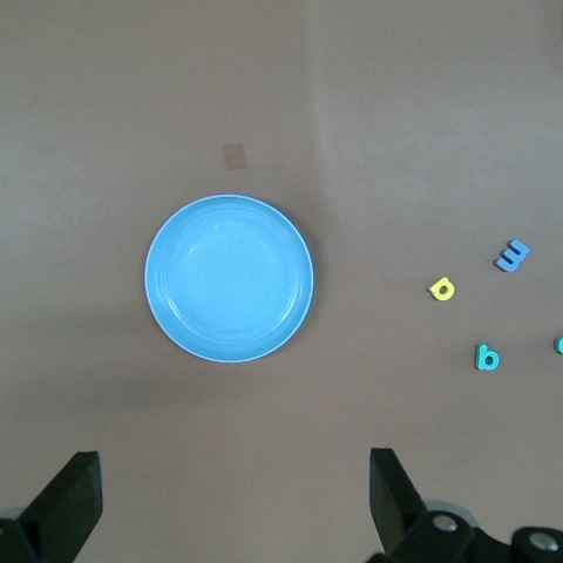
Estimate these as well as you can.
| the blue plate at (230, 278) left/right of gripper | left |
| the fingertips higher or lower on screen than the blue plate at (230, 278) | lower |
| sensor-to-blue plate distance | 21.7 in |
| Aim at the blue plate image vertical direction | up |
